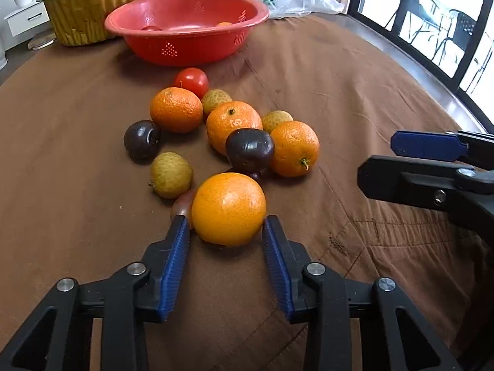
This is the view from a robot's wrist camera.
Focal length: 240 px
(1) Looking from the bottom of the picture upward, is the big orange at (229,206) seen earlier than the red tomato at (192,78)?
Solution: yes
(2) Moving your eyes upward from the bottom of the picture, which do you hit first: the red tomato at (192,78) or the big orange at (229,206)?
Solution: the big orange
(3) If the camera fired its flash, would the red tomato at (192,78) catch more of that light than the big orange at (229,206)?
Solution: no
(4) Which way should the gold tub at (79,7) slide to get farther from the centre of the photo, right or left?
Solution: left
